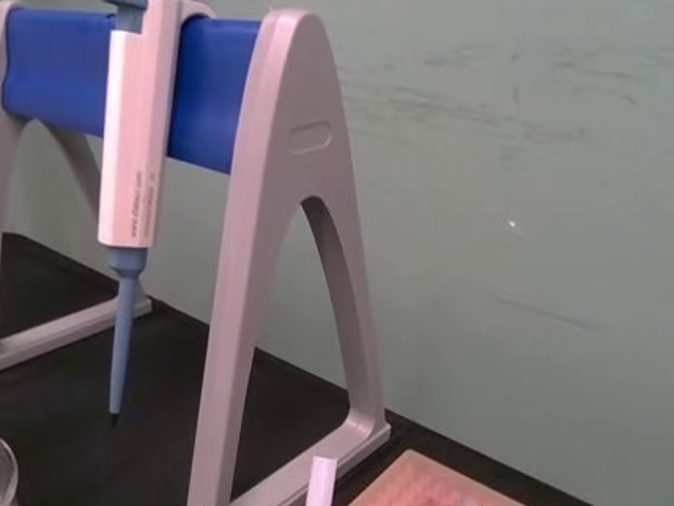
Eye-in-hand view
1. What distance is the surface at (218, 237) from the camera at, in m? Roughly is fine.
~0.92 m.
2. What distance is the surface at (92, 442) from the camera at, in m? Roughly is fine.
~0.41 m.
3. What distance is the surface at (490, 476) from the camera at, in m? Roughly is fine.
~0.39 m.
